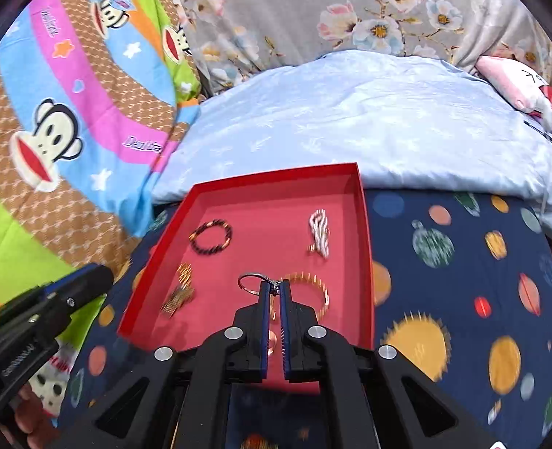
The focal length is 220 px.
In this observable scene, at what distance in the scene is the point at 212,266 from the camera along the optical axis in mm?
269

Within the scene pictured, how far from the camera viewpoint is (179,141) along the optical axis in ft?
1.694

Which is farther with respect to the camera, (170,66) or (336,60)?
(336,60)

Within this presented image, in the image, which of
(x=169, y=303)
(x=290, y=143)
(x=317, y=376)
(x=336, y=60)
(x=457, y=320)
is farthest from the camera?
(x=336, y=60)

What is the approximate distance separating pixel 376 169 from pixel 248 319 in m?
0.252

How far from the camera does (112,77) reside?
1.360 feet

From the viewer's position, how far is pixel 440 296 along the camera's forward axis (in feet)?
0.541

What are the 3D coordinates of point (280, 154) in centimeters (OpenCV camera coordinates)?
(0.7, -11.0, 34.5)

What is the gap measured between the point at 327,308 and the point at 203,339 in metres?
0.129

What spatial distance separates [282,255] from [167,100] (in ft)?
1.970

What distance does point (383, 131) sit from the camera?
1.060ft

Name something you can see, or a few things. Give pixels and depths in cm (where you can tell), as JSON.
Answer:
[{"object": "cartoon-monkey blanket", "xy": [55, 141]}, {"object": "dark beaded bracelet", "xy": [211, 237]}, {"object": "navy planet-print cloth", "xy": [456, 280], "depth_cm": 16.8}, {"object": "thin ring", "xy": [250, 282]}]

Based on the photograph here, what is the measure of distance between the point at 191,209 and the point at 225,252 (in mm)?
94

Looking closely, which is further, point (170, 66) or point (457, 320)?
point (170, 66)

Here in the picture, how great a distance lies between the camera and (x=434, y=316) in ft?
0.508

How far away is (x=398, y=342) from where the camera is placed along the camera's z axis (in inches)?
6.02

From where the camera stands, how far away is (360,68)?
2.135 feet

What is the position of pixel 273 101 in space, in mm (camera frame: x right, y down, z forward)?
(-8, -341, 561)
